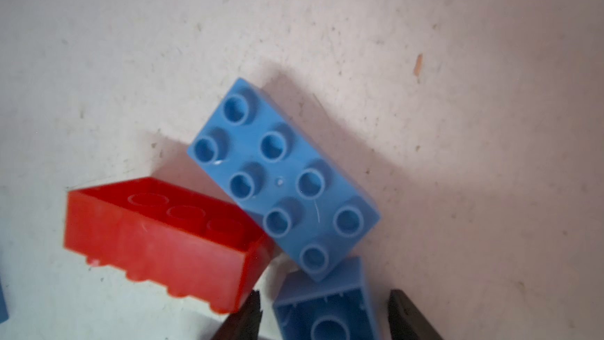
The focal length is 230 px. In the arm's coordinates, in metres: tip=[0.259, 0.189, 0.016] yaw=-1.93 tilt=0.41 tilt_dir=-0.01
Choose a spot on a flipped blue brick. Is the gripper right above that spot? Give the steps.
Flipped blue brick: at (329, 326)
Going straight down, the gripper lands at: (318, 303)
Error right in the picture ≈ 0.006 m
Error up in the picture ≈ -0.001 m
Picture right, in the arm's axes = (cos(yaw), sin(yaw)) = (cos(-1.93), sin(-1.93)) = (-0.352, -0.936)
Picture up, in the arm's axes = (-sin(yaw), cos(yaw)) = (0.936, -0.352)
Move = error right × picture right + error up × picture up = 0.006 × (-0.352, -0.936) + (-0.001) × (0.936, -0.352) = (-0.003, -0.005) m
Goal = tip + move = (0.259, 0.189) + (-0.003, -0.005) = (0.256, 0.184) m
Distance to move = √((-0.003)² + (-0.005)²) = 0.006 m
Lined up (within 0.02 m)? 0.006 < 0.02, so yes
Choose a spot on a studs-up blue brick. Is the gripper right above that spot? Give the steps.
Studs-up blue brick: at (282, 178)
Going straight down, the gripper lands at: (318, 303)
Error right in the picture ≈ -0.011 m
Error up in the picture ≈ 0.048 m
Picture right, in the arm's axes = (cos(yaw), sin(yaw)) = (cos(-1.93), sin(-1.93)) = (-0.352, -0.936)
Picture up, in the arm's axes = (-sin(yaw), cos(yaw)) = (0.936, -0.352)
Move = error right × picture right + error up × picture up = -0.011 × (-0.352, -0.936) + 0.048 × (0.936, -0.352) = (0.049, -0.007) m
Goal = tip + move = (0.259, 0.189) + (0.049, -0.007) = (0.308, 0.182) m
Distance to move = √(0.049² + (-0.007)²) = 0.049 m
Lined up (within 0.02 m)? 0.049 ≥ 0.02, so no
